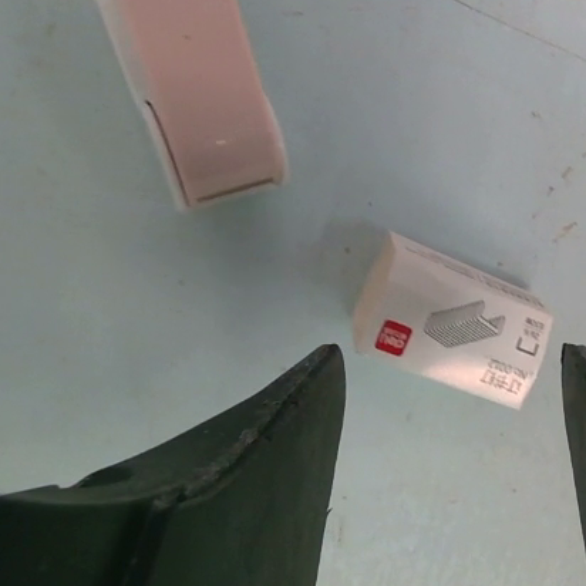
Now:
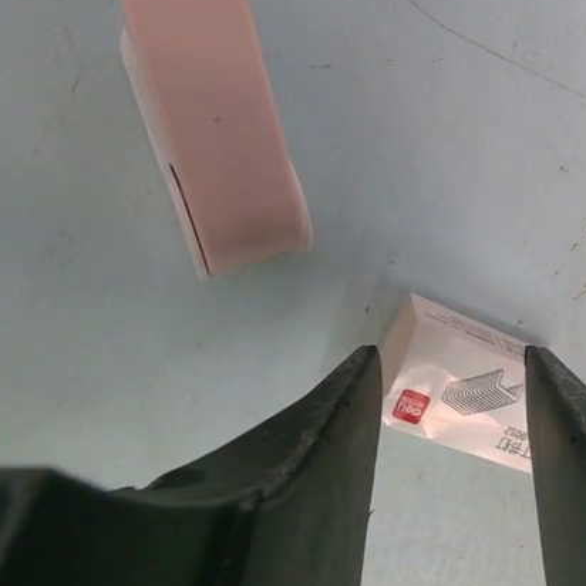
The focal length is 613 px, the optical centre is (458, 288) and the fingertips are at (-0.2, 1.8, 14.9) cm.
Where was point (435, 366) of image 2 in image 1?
[416, 298]
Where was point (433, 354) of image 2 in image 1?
[412, 287]
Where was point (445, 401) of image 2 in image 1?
[428, 333]
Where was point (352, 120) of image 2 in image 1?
[325, 64]
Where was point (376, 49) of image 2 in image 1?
out of view
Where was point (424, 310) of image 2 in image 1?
[403, 245]
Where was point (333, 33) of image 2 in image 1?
out of view
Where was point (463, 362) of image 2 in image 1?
[443, 294]
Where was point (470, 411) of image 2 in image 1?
[452, 343]
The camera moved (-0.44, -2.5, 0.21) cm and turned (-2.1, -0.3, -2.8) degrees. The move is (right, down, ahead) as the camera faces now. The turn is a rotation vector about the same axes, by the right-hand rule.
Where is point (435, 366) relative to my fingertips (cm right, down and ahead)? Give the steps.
Same point in image 1: (416, 298)
Lens distortion: small
Without the rotation = (416, 298) rotated by (2.1, 0.3, 2.8) degrees = (419, 274)
Parallax in y = 274 - 366 = -92 px
Pixels from centre = 274 - 288 = -14 px
Depth = (focal length * move down - pixels from centre * move ahead) / parallax = (613 * (-2.5) - (-14) * 0.21) / (-92) = (-1532.5 - (-2.94)) / (-92) = -1529.56 / (-92) = 16.6 cm
Right of the camera = (x - centre x) * depth / focal length = (435 - 458) * 16.6 / 613 = -0.6 cm
Down from the camera = (y - centre y) * depth / focal length = (366 - 288) * 16.6 / 613 = 2.1 cm
Offset = (right, down, depth) - fingertips = (-0.6, 2.1, 16.6) - (-0.2, 1.8, 14.9) = (-0.4, 0.3, 1.7) cm
If I closed now, would that point be between the fingertips? maybe
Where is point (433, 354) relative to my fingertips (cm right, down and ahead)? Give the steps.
Same point in image 1: (412, 287)
Lens distortion: small
Without the rotation = (412, 287) rotated by (2.1, 0.3, 2.8) degrees = (416, 262)
Parallax in y = 262 - 354 = -92 px
Pixels from centre = 262 - 288 = -26 px
Depth = (focal length * move down - pixels from centre * move ahead) / parallax = (613 * (-2.5) - (-26) * 0.21) / (-92) = (-1532.5 - (-5.46)) / (-92) = -1527.04 / (-92) = 16.6 cm
Right of the camera = (x - centre x) * depth / focal length = (433 - 458) * 16.6 / 613 = -0.7 cm
Down from the camera = (y - centre y) * depth / focal length = (354 - 288) * 16.6 / 613 = 1.8 cm
Offset = (right, down, depth) - fingertips = (-0.7, 1.8, 16.6) - (-0.2, 1.8, 14.9) = (-0.5, 0.0, 1.7) cm
If I closed now, would that point be between the fingertips? maybe
